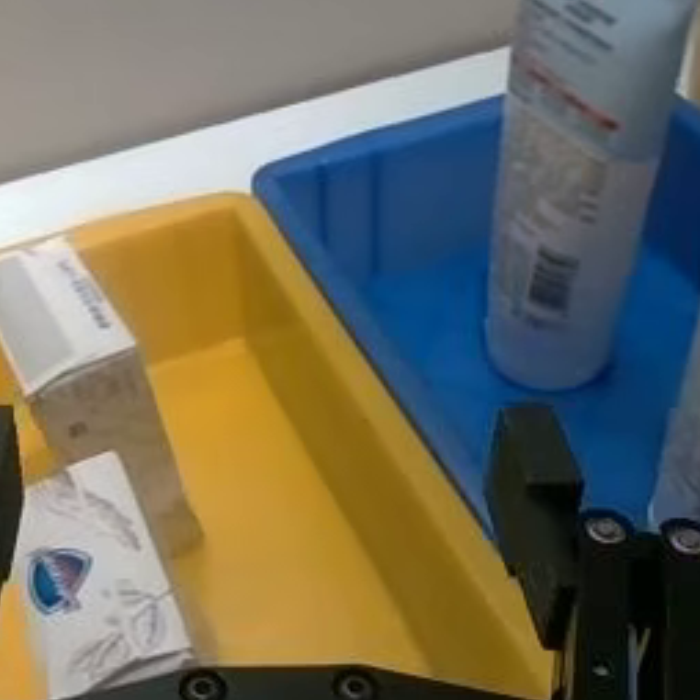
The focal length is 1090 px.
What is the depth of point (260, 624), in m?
0.37
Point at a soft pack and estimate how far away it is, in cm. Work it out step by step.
Position in the image: (97, 569)
Edge pixels: (22, 592), (155, 557)
Apparent span = √((155 − 22)² + (592 − 557)²) = 138 px
Real span ≈ 3.2 cm
Distance = focal length × real span ÷ apparent span = 1090 × 3.2 ÷ 138 = 25.3 cm
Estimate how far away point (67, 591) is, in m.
0.25
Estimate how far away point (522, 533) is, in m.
0.16
